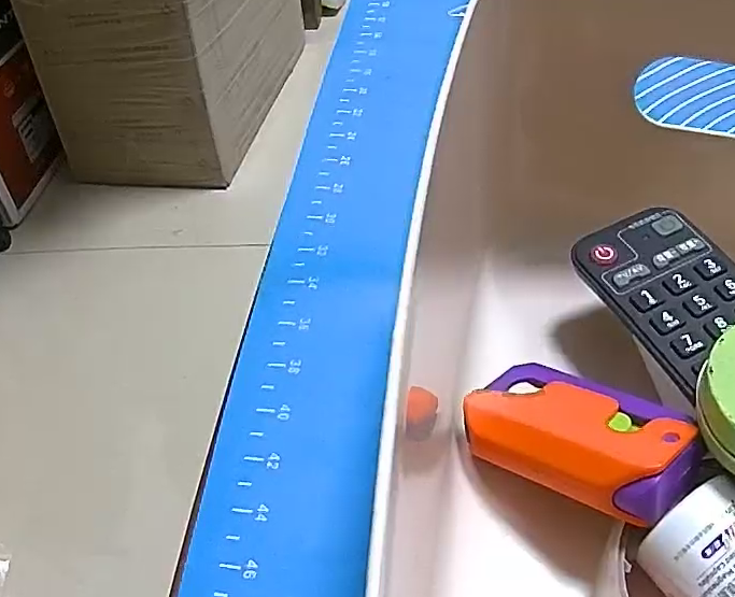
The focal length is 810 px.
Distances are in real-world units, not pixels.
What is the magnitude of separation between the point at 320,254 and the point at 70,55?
2.570 feet

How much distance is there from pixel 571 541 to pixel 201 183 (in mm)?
930

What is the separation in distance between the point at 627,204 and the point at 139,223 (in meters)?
0.861

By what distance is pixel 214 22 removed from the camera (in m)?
0.962

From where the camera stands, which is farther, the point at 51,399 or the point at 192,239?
the point at 192,239

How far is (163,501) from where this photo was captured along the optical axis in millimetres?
768

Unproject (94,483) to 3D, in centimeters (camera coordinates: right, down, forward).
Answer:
(-28.5, 18.4, 78.6)

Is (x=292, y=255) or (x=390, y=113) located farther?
(x=390, y=113)

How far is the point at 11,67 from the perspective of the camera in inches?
38.94

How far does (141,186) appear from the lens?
43.82 inches

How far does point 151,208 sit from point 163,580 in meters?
0.544

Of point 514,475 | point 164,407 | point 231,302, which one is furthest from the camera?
point 231,302

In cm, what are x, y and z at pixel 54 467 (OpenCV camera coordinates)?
(-33.6, 17.1, 80.2)

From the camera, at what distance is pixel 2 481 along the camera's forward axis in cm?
79.5

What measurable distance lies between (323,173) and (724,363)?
0.692 ft

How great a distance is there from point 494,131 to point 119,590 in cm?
61.2

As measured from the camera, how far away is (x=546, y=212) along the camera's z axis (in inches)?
12.03

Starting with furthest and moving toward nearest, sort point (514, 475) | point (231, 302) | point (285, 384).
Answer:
1. point (231, 302)
2. point (285, 384)
3. point (514, 475)

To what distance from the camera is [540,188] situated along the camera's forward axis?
11.83 inches

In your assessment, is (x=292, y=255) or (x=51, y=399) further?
(x=51, y=399)

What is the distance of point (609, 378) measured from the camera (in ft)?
0.918

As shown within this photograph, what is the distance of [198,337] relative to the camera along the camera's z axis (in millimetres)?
911

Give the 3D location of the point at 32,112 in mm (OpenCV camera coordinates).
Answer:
(-470, -279, 1059)
